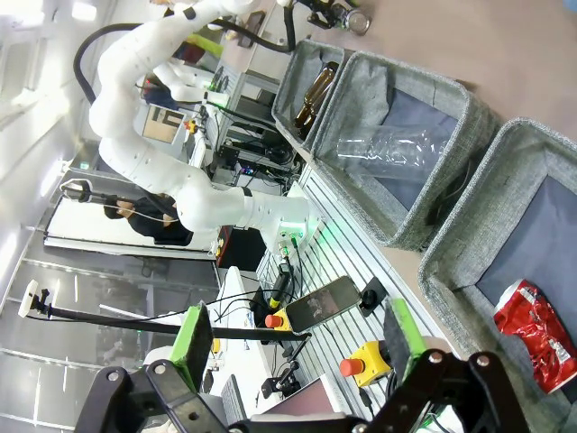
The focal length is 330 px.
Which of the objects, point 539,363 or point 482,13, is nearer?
point 539,363

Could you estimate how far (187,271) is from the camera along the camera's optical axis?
3.755 m

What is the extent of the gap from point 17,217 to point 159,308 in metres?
1.925

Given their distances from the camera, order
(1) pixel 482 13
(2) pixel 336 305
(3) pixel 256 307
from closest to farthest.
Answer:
1. (1) pixel 482 13
2. (2) pixel 336 305
3. (3) pixel 256 307

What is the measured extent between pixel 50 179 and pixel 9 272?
142.4 cm

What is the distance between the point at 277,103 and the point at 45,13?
9.341 ft

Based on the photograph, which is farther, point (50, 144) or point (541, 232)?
point (50, 144)

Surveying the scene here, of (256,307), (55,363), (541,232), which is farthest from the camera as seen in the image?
(55,363)

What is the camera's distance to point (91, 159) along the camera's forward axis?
4.506 m

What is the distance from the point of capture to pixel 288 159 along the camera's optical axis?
2.512 m

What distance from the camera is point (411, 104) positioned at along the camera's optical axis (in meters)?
0.503

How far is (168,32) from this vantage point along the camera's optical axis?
1.978 ft

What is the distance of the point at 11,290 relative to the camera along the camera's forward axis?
8.218 ft

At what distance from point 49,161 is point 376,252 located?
4154 mm

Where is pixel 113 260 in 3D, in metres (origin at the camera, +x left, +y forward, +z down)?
(1.994, 3.337, 0.417)

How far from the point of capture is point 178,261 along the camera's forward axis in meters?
3.775

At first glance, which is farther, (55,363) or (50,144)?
(50,144)

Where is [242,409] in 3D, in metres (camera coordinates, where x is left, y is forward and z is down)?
(0.159, 1.002, 0.642)

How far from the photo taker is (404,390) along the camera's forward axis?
3.22 inches

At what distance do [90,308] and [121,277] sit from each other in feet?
1.699

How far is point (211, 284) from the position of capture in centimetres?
381.5

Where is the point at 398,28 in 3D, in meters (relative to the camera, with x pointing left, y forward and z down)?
(-0.221, 0.551, -0.391)

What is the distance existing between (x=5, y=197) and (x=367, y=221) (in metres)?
3.411
